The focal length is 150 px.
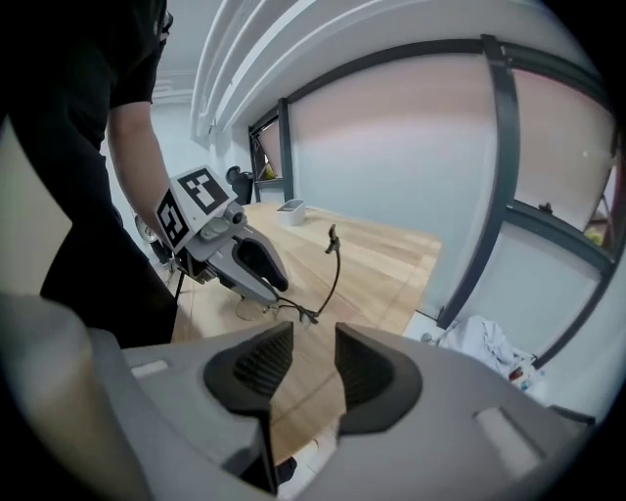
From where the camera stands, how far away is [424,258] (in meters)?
0.347

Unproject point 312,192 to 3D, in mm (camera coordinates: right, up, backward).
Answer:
(-11, 599, -1478)

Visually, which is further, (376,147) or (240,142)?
(240,142)

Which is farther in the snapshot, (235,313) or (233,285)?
(235,313)

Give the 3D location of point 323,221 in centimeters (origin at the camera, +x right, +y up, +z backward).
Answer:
(4.4, 12.8, -66.2)

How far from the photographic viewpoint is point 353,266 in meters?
0.332

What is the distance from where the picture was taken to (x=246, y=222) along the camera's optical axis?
0.718ft

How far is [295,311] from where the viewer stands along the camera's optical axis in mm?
224

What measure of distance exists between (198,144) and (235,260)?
3.647 m

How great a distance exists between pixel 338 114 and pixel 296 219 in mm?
1019

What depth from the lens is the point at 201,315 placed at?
0.208 metres

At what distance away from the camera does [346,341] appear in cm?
9.0

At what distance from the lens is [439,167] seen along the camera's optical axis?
0.626m

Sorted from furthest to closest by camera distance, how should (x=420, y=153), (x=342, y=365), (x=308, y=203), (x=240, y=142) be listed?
(x=240, y=142), (x=308, y=203), (x=420, y=153), (x=342, y=365)

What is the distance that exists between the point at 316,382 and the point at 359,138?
1275 mm

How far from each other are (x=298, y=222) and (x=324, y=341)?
542 millimetres

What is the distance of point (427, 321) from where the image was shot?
0.898 meters
